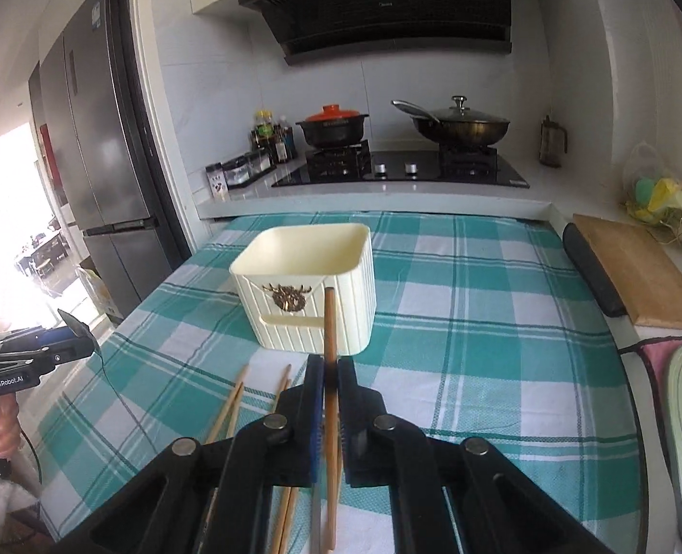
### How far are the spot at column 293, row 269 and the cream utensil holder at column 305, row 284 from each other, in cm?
My estimate is 13.5 cm.

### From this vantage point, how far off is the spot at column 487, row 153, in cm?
Roughly 76.0 cm.

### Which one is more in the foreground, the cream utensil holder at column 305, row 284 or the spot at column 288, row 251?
The cream utensil holder at column 305, row 284 is nearer.

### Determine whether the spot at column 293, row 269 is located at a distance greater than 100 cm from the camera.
No

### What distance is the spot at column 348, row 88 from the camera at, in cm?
It's roughly 105.4 cm from the lens.

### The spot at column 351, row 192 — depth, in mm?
I'd estimate 725 mm.

